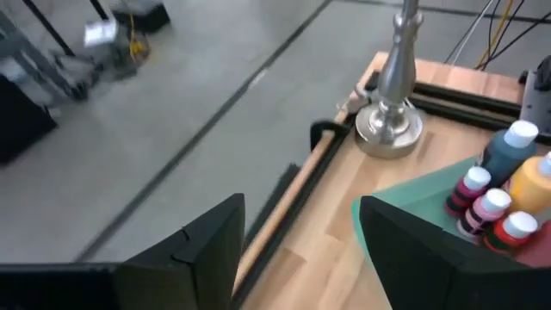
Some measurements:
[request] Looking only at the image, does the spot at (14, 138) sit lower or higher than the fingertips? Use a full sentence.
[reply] In the image, the spot at (14, 138) appears higher than the fingertips.
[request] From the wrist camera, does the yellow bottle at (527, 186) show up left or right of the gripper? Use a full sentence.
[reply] The side of the gripper that the yellow bottle at (527, 186) is on is the right.
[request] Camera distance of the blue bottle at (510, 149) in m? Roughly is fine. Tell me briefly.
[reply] The depth of the blue bottle at (510, 149) is 0.35 m.
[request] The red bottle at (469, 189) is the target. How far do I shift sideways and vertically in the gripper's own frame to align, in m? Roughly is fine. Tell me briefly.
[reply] Go 0.26 m to the right and 0.12 m down.
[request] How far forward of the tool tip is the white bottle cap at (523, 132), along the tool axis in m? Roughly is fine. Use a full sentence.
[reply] Projected onto the approach axis, the distance from the fingertips to the white bottle cap at (523, 132) comes to 0.23 m.
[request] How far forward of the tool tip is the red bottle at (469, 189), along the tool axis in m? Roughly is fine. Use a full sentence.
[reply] Counting only the direction the gripper points, the red bottle at (469, 189) is ahead of the jaw tips by 0.26 m.
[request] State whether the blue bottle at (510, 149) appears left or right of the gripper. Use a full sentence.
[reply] The blue bottle at (510, 149) is positioned to the gripper's right.
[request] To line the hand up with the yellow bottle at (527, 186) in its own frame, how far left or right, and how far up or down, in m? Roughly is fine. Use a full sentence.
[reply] It's 0.29 m to the right and 0.09 m down in the gripper's frame.
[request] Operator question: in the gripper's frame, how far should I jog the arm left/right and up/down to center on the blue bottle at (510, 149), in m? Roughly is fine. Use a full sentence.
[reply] Move the gripper 0.29 m to the right and 0.06 m down.
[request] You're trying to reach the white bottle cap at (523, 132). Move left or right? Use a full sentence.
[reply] Measured against the claw, the white bottle cap at (523, 132) lies right.
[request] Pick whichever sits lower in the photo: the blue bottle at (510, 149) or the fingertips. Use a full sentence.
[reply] In the photo, the fingertips appear lower than the blue bottle at (510, 149).
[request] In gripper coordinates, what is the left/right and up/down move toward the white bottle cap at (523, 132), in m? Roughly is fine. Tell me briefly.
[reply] Shift 0.29 m to the right and 0.03 m down.
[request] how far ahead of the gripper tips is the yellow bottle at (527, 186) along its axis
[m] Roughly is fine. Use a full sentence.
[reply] Measured along the approach axis, the fingertips are short of the yellow bottle at (527, 186) by 0.21 m.
